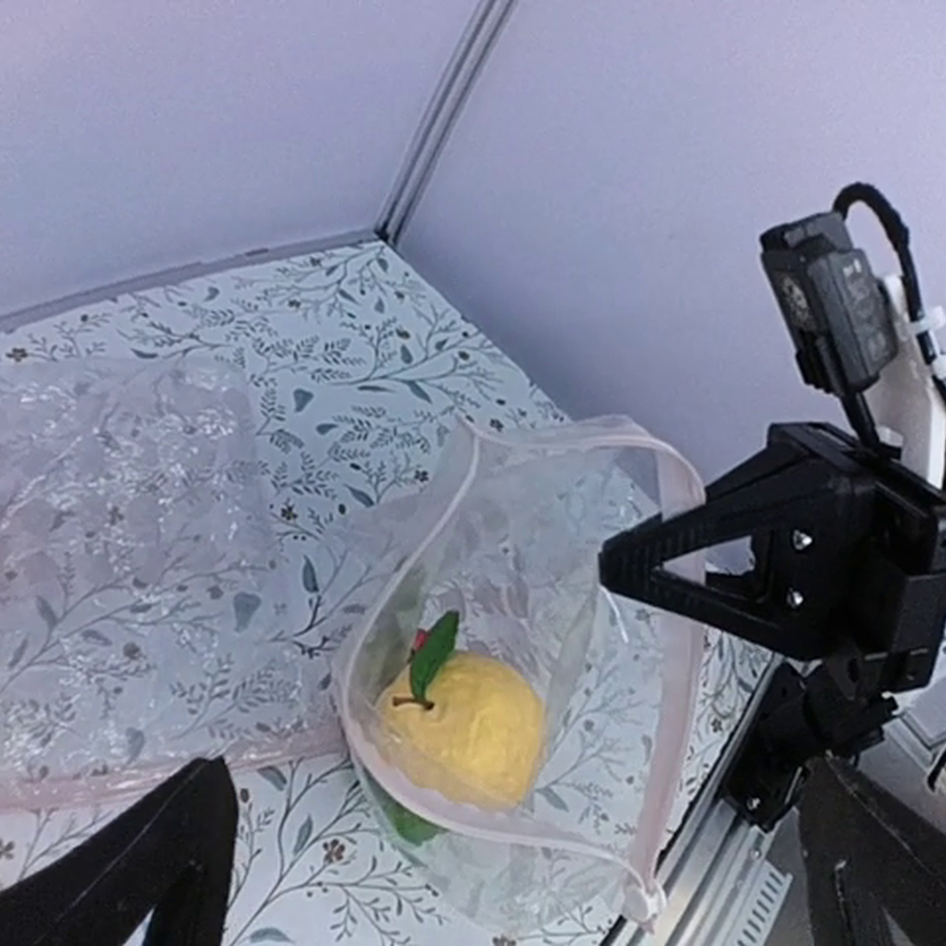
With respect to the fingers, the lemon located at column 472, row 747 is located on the left.
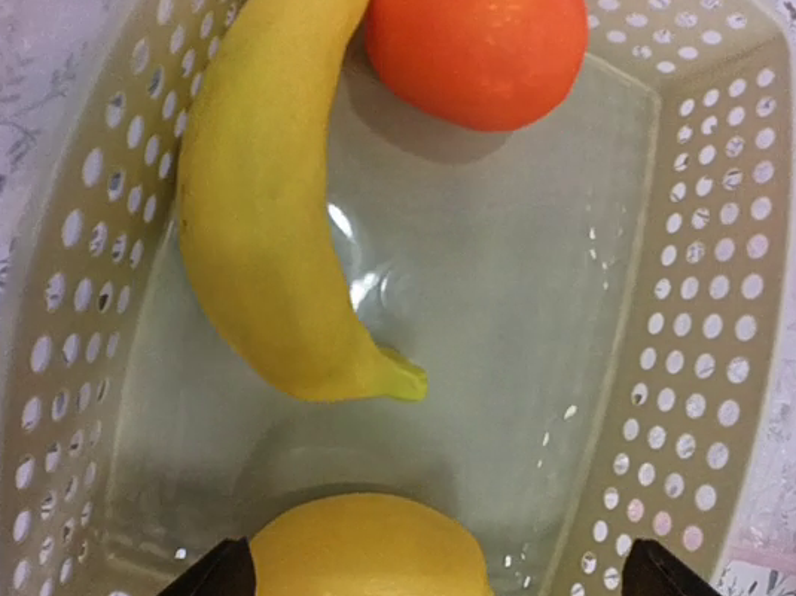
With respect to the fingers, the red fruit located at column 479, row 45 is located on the right.
